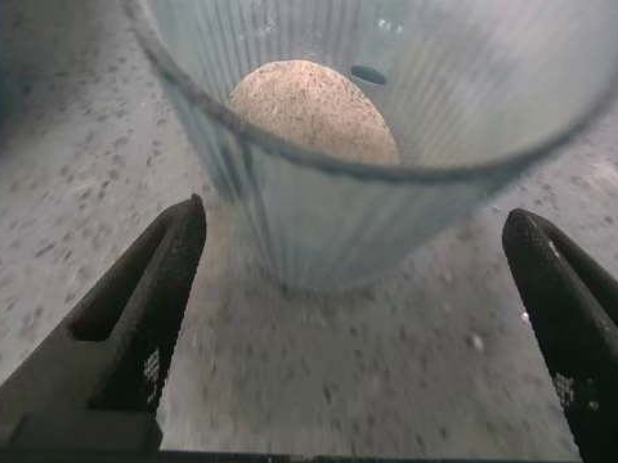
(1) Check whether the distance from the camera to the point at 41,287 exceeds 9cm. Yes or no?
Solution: Yes
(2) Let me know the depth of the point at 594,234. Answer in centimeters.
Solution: 17.4cm
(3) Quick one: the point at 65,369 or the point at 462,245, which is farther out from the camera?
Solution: The point at 462,245
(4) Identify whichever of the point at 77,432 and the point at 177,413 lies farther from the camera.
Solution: The point at 177,413
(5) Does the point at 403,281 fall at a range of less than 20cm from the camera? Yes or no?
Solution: Yes
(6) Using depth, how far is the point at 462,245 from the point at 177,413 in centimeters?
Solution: 12.3cm
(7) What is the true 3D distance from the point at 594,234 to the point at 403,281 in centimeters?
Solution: 8.8cm
